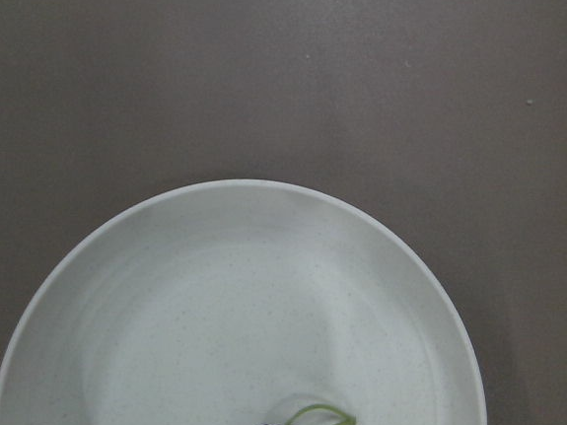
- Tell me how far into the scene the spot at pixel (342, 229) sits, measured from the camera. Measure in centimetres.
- ~20 cm
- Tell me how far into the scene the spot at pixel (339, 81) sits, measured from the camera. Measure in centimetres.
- ~23 cm
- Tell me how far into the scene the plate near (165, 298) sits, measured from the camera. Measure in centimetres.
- ~21 cm
